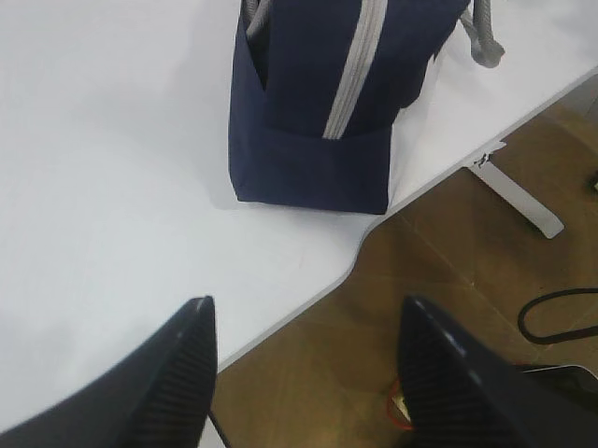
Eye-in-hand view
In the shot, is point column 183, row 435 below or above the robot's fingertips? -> below
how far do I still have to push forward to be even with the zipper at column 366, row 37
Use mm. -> 200 mm
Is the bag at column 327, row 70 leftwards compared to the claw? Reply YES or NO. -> NO
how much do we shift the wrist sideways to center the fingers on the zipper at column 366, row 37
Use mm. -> 37 mm right
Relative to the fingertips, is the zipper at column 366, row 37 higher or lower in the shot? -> higher
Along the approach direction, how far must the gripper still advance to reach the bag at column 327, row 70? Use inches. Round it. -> 8 in
